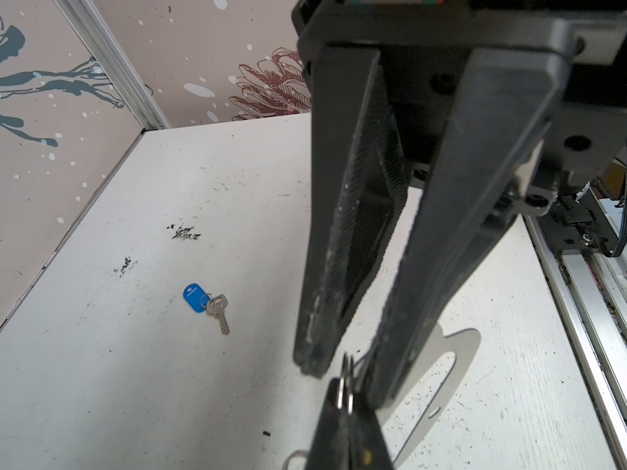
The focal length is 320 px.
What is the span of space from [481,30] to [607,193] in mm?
460

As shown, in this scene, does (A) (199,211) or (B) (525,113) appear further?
(A) (199,211)

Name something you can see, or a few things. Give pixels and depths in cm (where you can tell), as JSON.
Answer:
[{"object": "blue-tagged key", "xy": [206, 306], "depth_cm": 43.4}, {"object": "small split ring", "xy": [345, 392]}]

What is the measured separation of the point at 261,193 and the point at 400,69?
0.470 m

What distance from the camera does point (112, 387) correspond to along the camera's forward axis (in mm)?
406

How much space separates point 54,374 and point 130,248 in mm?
171

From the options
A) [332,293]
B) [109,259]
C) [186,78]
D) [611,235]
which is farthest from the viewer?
[186,78]

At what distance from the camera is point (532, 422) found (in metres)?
0.280

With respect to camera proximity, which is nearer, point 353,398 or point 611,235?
point 353,398

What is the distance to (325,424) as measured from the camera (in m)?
0.078

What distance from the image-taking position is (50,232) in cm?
60.1

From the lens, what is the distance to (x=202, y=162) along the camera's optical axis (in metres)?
0.630

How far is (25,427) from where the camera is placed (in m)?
0.405

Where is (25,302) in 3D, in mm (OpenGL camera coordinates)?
(-414, -88, -522)

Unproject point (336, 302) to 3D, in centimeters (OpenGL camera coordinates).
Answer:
(0.7, -1.6, -8.6)

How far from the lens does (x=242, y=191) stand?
55.2cm

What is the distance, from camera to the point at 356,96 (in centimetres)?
8.0

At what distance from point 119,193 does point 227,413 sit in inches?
17.99
